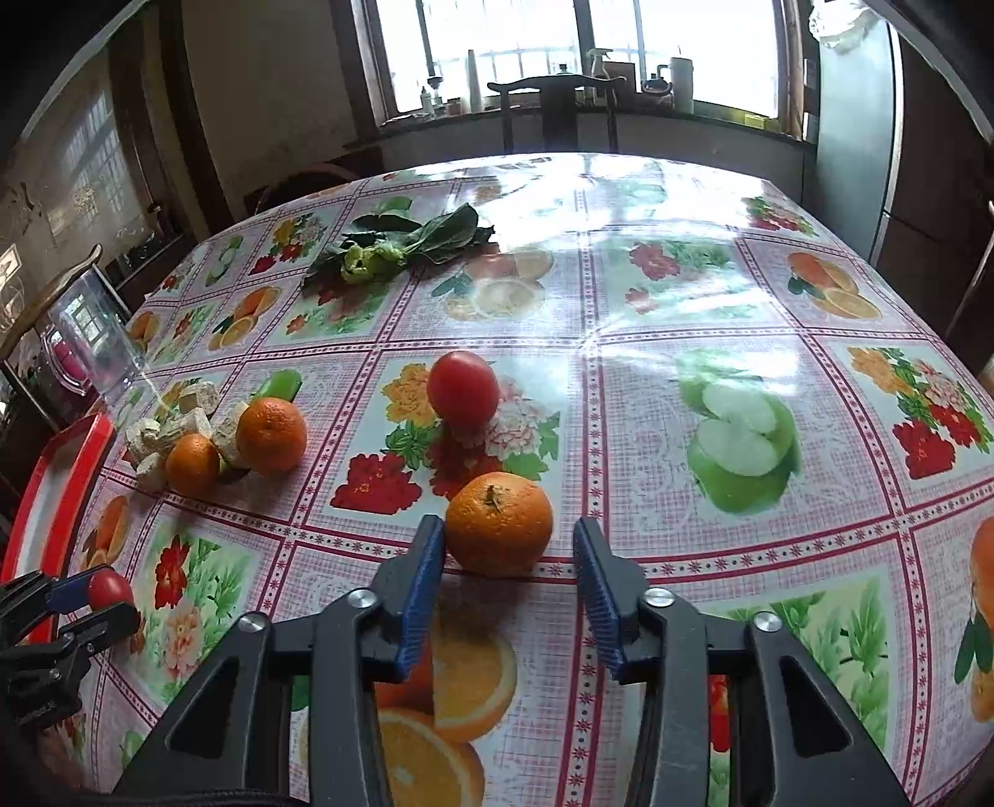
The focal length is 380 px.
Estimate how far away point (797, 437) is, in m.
0.124
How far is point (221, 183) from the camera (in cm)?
111.1
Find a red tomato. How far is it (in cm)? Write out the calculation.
Location: (464, 393)
Edge pixels: (435, 362), (491, 418)
Apparent size = sqrt((491 - 435)**2 + (418 - 362)**2) = 79 px
Physical size ~ 3.4 cm
Depth = focal length * physical size / apparent size = 380 * 3.4 / 79 = 16.4 cm
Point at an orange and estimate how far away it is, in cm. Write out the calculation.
Location: (498, 522)
Edge pixels: (445, 524), (552, 524)
Apparent size = 552 - 445 = 107 px
Physical size ~ 3.3 cm
Depth = focal length * physical size / apparent size = 380 * 3.3 / 107 = 11.7 cm
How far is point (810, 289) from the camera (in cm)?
19.2
